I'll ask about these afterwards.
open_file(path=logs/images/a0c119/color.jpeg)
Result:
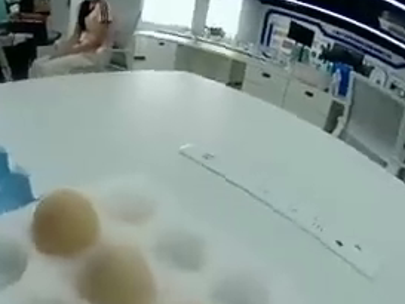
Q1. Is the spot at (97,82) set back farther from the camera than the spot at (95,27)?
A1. Nope

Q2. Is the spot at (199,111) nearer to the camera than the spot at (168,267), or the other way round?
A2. spot at (168,267)

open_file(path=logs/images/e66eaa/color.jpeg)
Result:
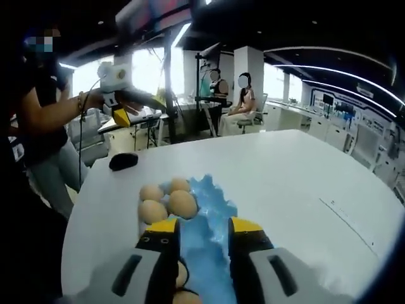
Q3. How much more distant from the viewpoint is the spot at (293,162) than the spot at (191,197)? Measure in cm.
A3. 18.1

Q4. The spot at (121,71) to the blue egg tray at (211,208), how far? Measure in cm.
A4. 33.8

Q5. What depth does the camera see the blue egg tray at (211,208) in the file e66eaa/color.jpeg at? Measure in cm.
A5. 20.6

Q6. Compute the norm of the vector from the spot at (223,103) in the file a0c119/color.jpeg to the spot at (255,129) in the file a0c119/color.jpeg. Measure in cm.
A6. 16.4

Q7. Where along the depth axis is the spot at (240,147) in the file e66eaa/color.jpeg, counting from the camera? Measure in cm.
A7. 48.2

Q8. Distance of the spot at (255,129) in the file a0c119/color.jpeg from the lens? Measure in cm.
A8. 63.6

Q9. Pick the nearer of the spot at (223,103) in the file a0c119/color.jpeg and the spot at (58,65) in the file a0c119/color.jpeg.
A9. spot at (223,103) in the file a0c119/color.jpeg

